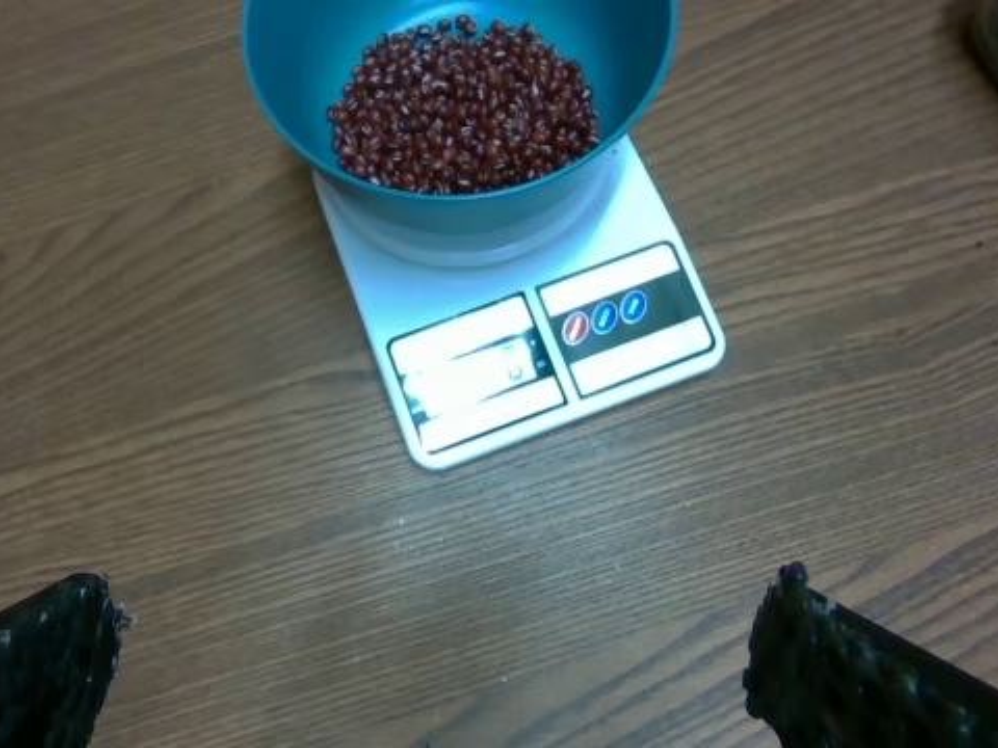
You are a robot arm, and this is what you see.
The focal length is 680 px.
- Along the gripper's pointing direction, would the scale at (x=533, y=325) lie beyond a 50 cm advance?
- no
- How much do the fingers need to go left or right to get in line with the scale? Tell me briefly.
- It comes to 4.0 cm right.
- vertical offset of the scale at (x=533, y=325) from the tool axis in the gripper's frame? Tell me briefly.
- You'd move 4.3 cm down.
